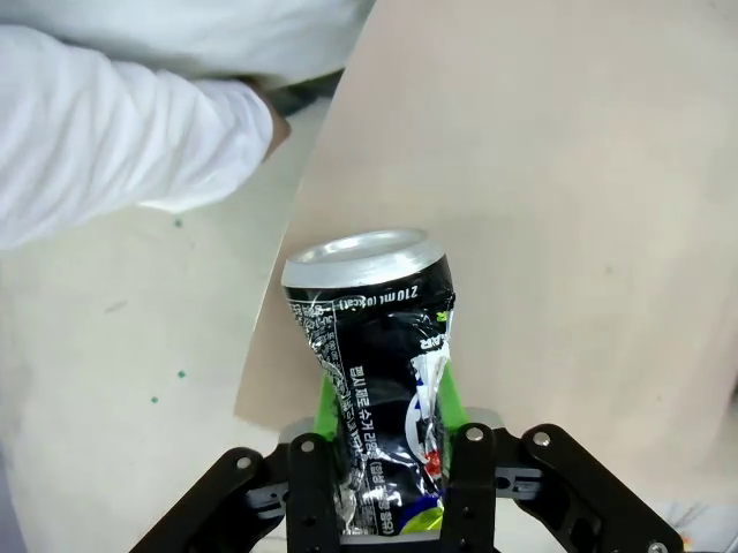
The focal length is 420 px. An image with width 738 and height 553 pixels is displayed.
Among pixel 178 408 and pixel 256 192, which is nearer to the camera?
pixel 256 192

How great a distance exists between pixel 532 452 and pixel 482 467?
0.052ft

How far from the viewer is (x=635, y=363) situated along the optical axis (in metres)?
0.195

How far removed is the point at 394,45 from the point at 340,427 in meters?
0.146

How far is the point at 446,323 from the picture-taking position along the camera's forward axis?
121 millimetres

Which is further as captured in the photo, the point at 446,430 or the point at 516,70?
the point at 516,70

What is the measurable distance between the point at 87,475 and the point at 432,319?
1.704 metres

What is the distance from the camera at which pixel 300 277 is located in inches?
4.65

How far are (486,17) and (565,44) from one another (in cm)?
4.0

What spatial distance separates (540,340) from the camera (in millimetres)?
187

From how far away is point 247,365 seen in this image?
0.179m

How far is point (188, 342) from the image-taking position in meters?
1.110

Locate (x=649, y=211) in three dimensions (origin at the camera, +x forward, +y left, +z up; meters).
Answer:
(0.176, -0.142, 0.036)

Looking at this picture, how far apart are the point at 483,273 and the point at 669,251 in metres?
0.110

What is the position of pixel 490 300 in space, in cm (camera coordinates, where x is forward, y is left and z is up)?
(18.1, -5.4, -0.8)

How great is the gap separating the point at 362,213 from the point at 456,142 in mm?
49

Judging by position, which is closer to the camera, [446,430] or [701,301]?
[446,430]

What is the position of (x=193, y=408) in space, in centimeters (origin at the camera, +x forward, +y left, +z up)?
(115.6, 53.5, -38.2)

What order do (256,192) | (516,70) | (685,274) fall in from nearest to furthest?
(516,70)
(685,274)
(256,192)

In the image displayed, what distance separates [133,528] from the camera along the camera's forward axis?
4.176 feet

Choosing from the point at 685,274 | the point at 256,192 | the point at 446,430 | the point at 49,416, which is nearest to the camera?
the point at 446,430

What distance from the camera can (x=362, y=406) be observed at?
0.396 ft

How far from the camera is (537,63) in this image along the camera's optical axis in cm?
15.7
